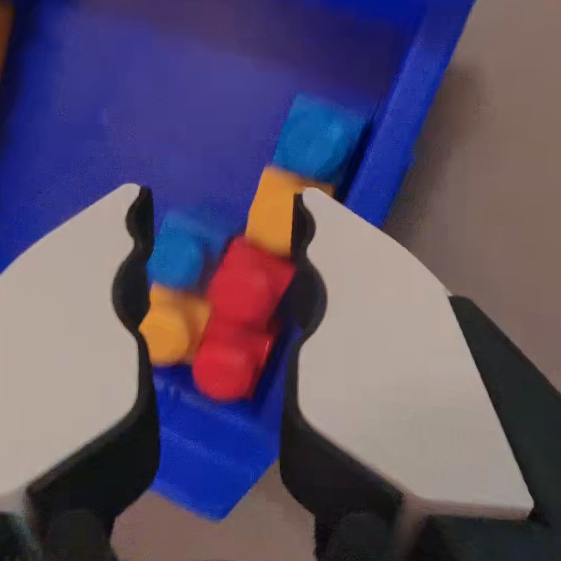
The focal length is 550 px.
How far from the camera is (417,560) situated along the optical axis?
0.229ft

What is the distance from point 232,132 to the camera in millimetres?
270

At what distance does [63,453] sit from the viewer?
0.066m

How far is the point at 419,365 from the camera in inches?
3.29

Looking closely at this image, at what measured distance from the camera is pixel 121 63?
0.885 feet

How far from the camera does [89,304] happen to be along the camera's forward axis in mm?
88

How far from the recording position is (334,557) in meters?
0.060

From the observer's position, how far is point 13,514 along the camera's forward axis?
0.061 metres

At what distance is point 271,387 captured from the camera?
250mm
